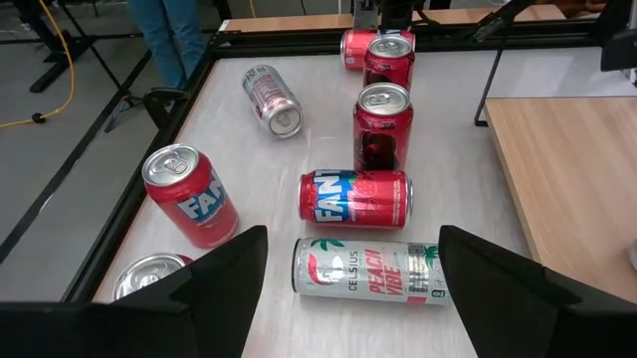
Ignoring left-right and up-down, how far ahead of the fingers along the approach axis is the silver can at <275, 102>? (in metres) 0.366
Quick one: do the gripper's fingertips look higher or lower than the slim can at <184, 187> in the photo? Lower.
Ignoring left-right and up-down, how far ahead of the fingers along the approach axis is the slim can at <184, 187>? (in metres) 0.181
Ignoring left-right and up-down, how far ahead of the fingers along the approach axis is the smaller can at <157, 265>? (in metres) 0.108
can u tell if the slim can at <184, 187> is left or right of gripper left
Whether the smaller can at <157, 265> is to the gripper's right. Nope.
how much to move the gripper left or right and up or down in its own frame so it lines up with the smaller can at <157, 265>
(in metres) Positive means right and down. [-0.133, 0.085]
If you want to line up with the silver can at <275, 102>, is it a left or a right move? left
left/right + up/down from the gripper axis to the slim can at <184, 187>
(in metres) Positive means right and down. [-0.137, 0.051]
